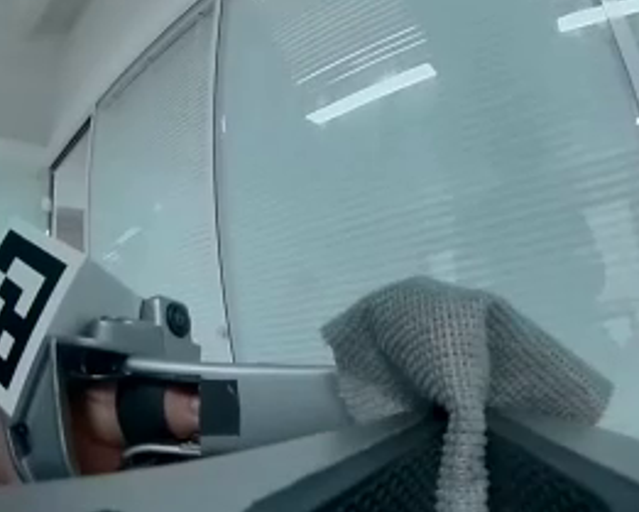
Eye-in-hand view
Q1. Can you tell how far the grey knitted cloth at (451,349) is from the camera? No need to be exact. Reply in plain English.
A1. 10 cm from the camera.

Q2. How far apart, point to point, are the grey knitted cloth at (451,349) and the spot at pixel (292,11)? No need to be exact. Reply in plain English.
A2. Best guess: 110 cm.

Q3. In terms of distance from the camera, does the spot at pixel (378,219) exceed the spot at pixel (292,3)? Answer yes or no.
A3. No

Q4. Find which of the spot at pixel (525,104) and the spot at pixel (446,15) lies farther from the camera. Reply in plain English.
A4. The spot at pixel (446,15) lies farther out.

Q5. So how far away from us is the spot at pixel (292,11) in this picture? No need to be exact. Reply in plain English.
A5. Roughly 95 cm.

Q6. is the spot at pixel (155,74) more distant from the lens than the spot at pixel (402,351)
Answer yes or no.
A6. Yes

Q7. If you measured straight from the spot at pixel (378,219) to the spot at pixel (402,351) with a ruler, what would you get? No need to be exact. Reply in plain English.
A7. Around 66 cm.

